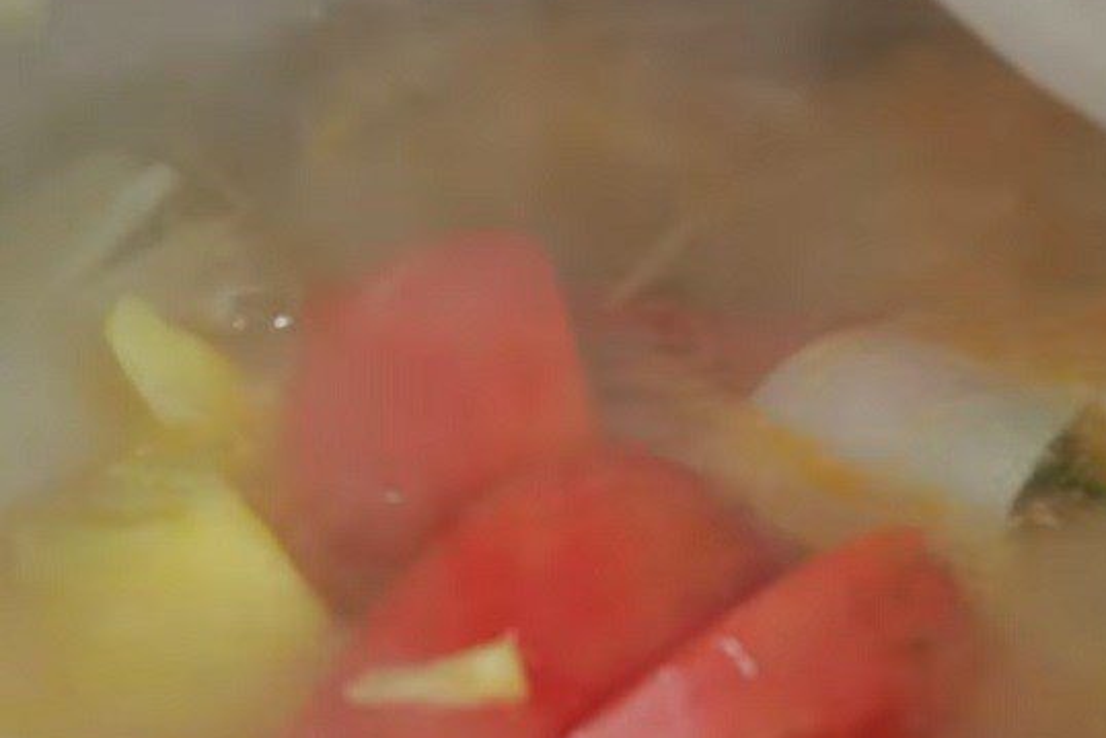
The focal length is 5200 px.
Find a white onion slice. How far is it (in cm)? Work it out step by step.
Pixel: (919, 414)
Endpoints: (771, 377), (1051, 447)
Apparent span = √((1051 - 771)² + (447 - 377)²) = 289 px
Actual span ≈ 3.0 cm
Depth = focal length × actual span / apparent span = 5200 × 3.0 / 289 = 54.0 cm
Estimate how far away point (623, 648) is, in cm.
50.2
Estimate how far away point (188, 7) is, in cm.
62.0
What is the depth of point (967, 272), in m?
0.575
